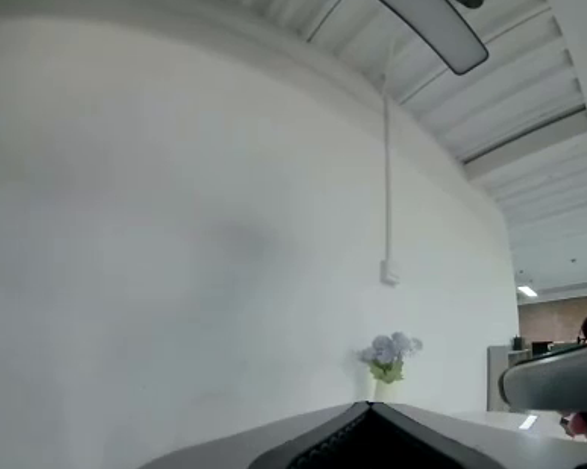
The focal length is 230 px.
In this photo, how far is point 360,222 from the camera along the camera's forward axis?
2.950 feet

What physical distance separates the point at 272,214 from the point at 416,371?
843 mm

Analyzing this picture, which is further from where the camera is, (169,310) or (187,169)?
(187,169)

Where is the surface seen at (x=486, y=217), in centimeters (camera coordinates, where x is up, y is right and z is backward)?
(25.0, 172.9, -165.1)

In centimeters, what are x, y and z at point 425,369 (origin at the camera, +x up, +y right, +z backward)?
(-58.8, 55.5, -76.6)

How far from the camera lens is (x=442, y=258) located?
42.71 inches

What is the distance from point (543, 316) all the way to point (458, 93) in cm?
575.8

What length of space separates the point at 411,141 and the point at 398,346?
52.80 inches

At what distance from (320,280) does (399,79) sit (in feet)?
4.658

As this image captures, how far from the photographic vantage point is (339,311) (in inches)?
28.21

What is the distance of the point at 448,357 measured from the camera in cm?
85.0

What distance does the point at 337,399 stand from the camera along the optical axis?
1.945 feet

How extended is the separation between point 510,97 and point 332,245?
1642mm

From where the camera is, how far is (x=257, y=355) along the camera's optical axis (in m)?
0.575

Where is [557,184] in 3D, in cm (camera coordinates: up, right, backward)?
(71.7, 251.4, -135.8)

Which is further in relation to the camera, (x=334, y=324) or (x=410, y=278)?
(x=410, y=278)

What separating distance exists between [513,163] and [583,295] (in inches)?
190.74

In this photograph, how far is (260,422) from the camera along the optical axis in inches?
19.62

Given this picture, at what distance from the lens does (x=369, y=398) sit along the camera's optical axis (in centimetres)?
62.9

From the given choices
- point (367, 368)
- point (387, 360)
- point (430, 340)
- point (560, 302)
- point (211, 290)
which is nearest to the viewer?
point (387, 360)

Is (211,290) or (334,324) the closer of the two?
(211,290)

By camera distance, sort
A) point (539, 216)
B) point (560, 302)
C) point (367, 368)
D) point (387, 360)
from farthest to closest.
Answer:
1. point (560, 302)
2. point (539, 216)
3. point (367, 368)
4. point (387, 360)

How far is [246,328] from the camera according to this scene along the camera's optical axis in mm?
595
